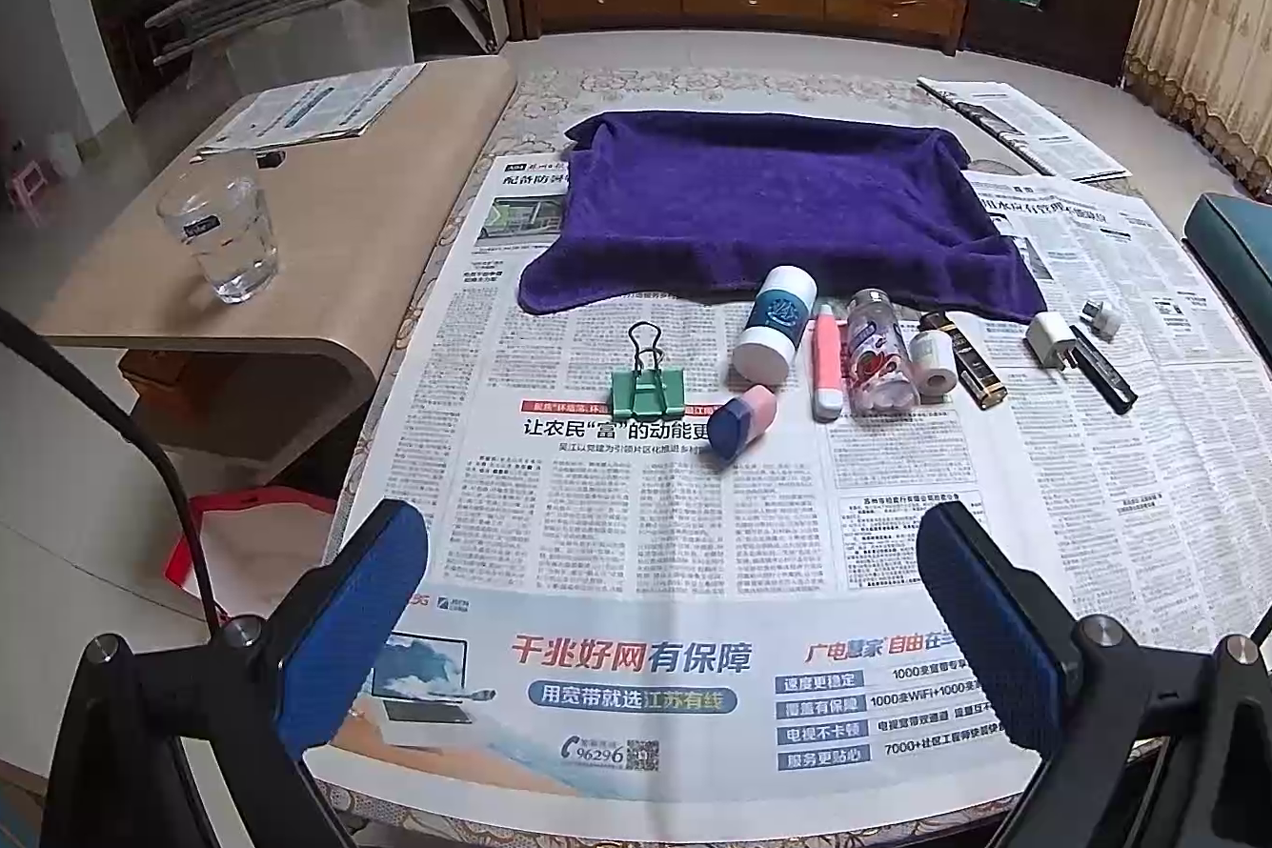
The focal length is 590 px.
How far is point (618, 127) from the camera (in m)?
0.517
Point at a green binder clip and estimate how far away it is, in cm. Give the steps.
Location: (652, 393)
Edges: (613, 372), (680, 369)
Apparent size = √((680 - 613)² + (372 - 369)²) = 67 px
True size ≈ 3.8 cm
Depth = focal length × true size / apparent size = 590 × 3.8 / 67 = 33.5 cm
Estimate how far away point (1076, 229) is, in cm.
47.9
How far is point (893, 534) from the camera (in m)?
0.284
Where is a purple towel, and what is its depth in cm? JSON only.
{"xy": [689, 203], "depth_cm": 47.9}
